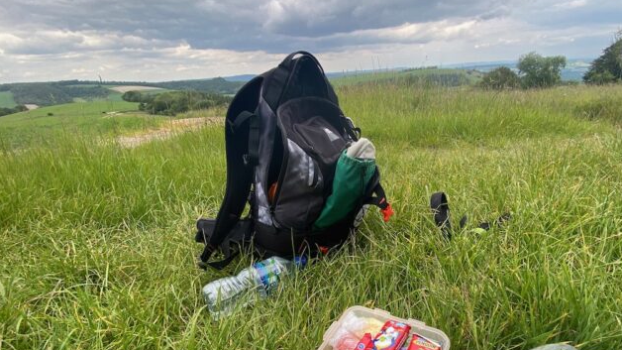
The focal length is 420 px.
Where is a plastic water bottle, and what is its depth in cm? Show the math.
Position in the image: (248, 285)
Edges: (207, 304), (304, 257)
Apparent size = sqrt((304 - 207)^2 + (304 - 257)^2) = 108 px
True size ≈ 18.3 cm
Distance = focal length * true size / apparent size = 420 * 18.3 / 108 = 71.2 cm
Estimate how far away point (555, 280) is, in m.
0.61
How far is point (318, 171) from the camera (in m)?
0.74
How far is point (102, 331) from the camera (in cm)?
61.0
